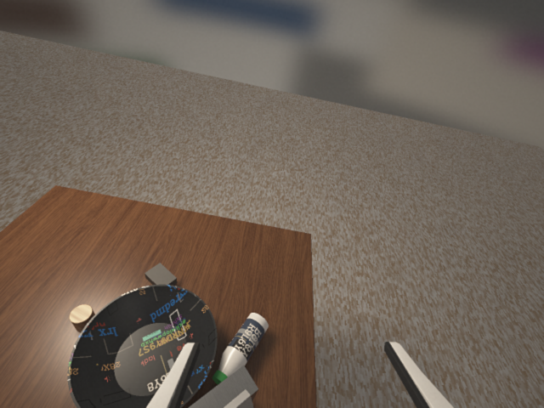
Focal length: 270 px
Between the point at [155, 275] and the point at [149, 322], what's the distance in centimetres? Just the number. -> 10.6
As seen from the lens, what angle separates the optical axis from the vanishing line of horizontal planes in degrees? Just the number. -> 40
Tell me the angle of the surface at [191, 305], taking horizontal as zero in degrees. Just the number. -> 49
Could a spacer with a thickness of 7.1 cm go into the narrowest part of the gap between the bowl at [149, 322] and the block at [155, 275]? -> Nope.
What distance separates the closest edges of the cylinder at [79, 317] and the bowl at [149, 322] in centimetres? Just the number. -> 2.7
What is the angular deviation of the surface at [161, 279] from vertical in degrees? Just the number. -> 90
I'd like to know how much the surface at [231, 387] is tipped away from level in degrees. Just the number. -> 0
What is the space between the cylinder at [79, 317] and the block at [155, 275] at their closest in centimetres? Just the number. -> 11.9
